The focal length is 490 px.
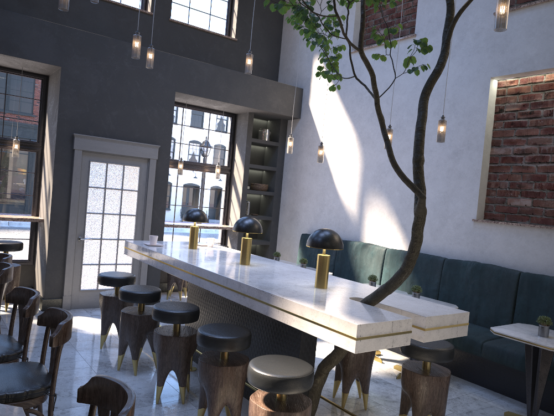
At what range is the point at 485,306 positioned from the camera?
516 centimetres

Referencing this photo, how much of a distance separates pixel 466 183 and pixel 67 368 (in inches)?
180

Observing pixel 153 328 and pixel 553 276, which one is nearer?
pixel 153 328

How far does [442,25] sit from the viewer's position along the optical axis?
6.05 metres

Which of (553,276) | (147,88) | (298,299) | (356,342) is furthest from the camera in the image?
(147,88)

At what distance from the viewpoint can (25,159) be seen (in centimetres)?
651

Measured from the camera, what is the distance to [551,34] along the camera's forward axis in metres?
4.99

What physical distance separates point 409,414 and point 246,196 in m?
4.81

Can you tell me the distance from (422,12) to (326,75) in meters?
3.62

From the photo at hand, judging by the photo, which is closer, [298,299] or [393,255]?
[298,299]

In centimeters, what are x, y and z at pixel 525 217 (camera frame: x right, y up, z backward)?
(265, -10, -523)

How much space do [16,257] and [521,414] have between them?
613 cm

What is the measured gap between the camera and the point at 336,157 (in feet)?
24.4

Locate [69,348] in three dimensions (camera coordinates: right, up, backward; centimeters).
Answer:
(-203, -138, -479)

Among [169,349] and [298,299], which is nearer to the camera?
[298,299]

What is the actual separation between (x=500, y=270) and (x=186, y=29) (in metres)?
5.71

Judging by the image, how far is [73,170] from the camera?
611cm

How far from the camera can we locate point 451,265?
5.55 meters

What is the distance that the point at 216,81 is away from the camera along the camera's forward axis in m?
7.24

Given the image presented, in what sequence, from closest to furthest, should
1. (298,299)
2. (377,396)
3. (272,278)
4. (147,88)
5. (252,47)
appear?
(298,299) → (272,278) → (377,396) → (147,88) → (252,47)

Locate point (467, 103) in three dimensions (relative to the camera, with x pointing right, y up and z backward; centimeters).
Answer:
(221, 121, -570)

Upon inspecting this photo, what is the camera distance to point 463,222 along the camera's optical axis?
565 cm

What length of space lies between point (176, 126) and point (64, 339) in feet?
17.7
